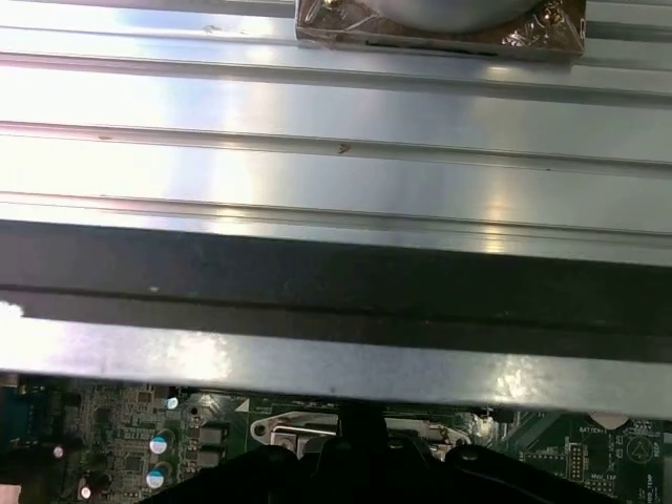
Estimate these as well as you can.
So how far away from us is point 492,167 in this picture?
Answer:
The depth of point 492,167 is 0.231 m.
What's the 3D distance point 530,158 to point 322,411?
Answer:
The Euclidean distance from point 530,158 to point 322,411 measures 0.176 m.
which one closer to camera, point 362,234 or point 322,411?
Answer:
Of point 362,234 and point 322,411, the camera is closer to point 322,411.
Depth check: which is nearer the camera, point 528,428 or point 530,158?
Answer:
The nearer to the camera, of point 528,428 and point 530,158, is point 528,428.
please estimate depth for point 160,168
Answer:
The distance from the camera to point 160,168 is 0.230 m.
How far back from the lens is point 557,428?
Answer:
Point 557,428 lies at roughly 0.194 m from the camera.
